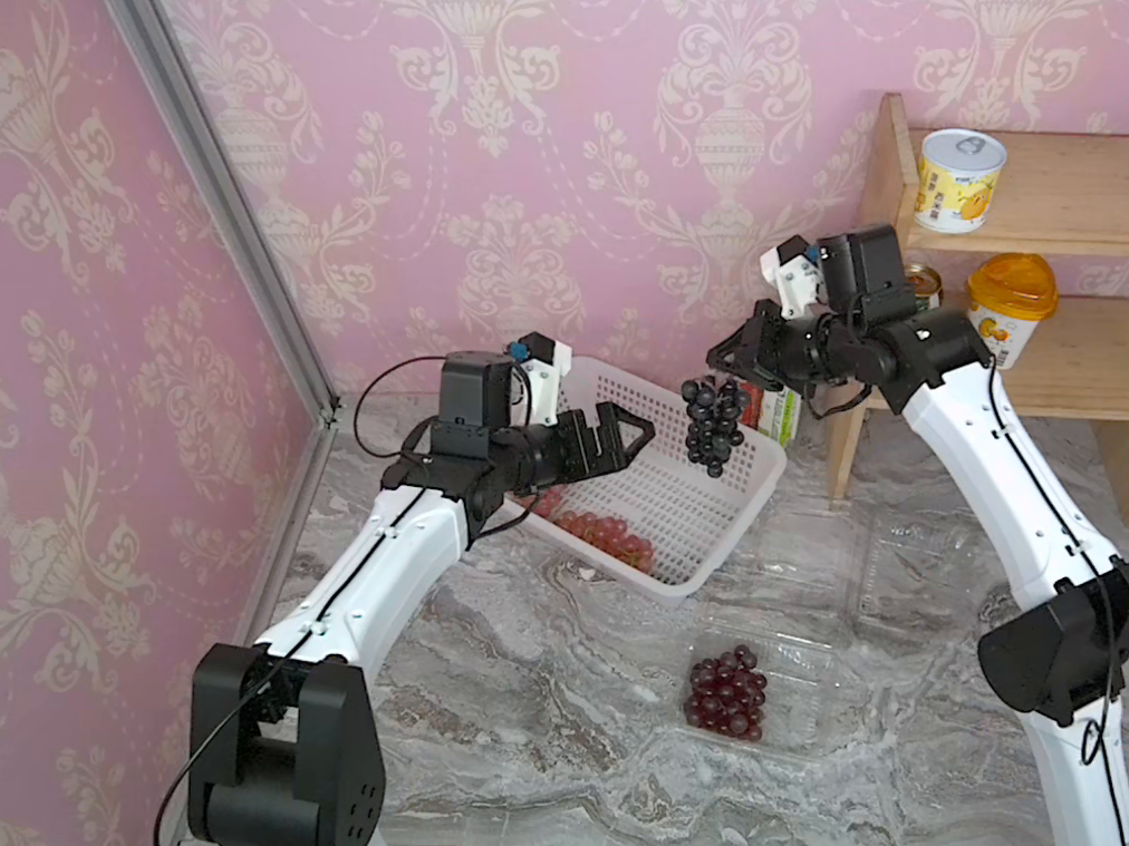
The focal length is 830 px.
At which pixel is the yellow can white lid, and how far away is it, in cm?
(957, 172), 72.8 cm
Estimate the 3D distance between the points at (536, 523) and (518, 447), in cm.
23.4
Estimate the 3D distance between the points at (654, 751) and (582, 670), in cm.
12.8
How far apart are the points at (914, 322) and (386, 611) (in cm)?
43.7
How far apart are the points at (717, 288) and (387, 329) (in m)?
0.471
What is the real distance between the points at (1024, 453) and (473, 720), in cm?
64.4
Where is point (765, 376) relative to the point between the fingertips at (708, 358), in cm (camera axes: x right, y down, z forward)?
4.9, 2.8, -8.3
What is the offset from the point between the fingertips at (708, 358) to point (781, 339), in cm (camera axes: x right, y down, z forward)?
6.2, -0.4, -9.1
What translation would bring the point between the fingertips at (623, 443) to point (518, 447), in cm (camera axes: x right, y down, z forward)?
-8.5, 0.9, -12.7
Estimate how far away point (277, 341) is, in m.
1.136
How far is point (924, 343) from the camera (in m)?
0.631
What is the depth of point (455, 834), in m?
0.846
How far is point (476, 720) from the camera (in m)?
0.921
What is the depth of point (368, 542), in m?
0.572
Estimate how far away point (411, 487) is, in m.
0.618
